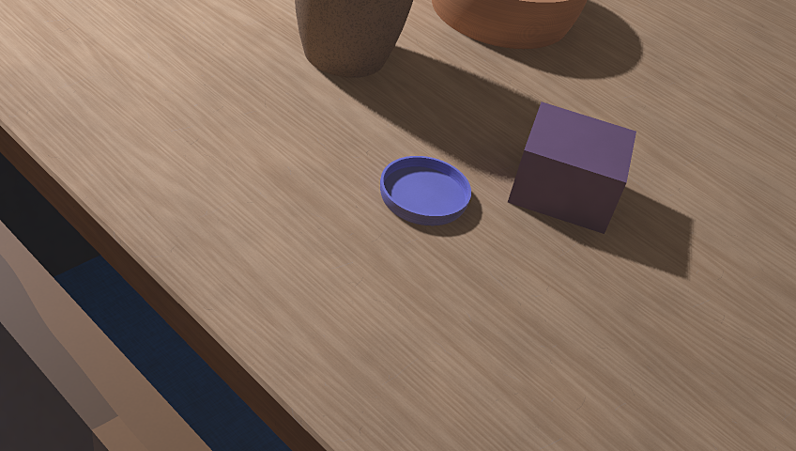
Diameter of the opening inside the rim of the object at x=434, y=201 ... 54 mm
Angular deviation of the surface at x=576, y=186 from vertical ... 0 deg
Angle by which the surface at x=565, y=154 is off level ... 0 deg
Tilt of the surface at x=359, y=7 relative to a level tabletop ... 85 deg
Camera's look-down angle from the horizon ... 42 deg
